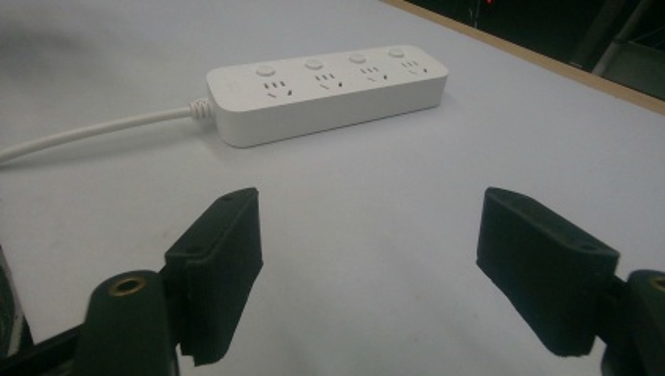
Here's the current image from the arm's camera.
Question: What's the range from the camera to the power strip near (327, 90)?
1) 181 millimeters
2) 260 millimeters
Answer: 2

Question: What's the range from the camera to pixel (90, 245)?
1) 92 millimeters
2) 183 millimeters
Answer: 2

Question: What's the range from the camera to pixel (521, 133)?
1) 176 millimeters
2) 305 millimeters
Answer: 2

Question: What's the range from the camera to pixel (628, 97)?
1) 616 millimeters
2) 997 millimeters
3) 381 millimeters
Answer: 3

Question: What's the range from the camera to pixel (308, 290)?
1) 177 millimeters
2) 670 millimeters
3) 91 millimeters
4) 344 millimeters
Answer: 1

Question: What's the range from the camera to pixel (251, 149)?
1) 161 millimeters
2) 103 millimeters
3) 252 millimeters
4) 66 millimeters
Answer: 3

